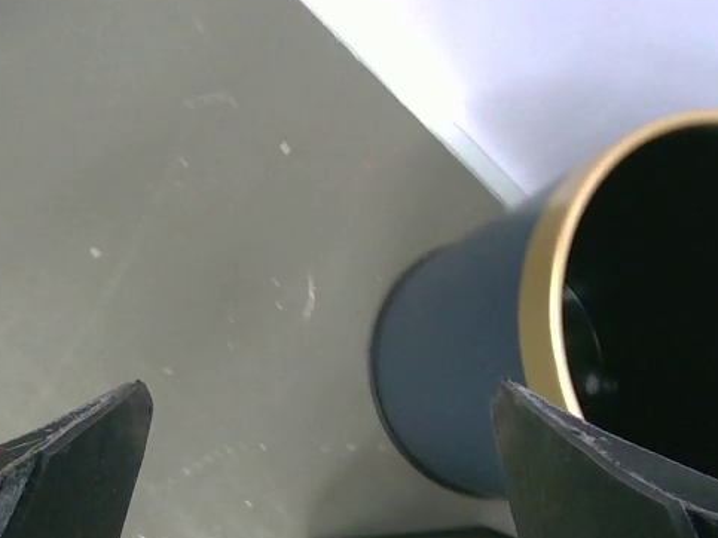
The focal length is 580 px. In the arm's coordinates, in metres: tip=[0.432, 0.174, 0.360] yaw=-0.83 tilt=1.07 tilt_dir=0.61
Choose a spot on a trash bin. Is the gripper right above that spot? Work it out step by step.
Trash bin: pixel (636, 295)
Spot straight below the gripper: (221, 414)
Error right in the image: about 0.307 m
Error up in the image: about 0.093 m
Image right, in the arm's axes = (cos(yaw), sin(yaw)) = (cos(-0.83), sin(-0.83)) = (0.675, -0.738)
Image up, in the arm's axes = (-sin(yaw), cos(yaw)) = (0.738, 0.675)
Move = error right * image right + error up * image up = 0.307 * (0.675, -0.738) + 0.093 * (0.738, 0.675) = (0.276, -0.164) m
Goal = tip + move = (0.432, 0.174) + (0.276, -0.164) = (0.708, 0.010) m
Length of the move = sqrt(0.276^2 + (-0.164)^2) = 0.321 m
Lined up (within 0.02 m)? 0.321 >= 0.02, so no
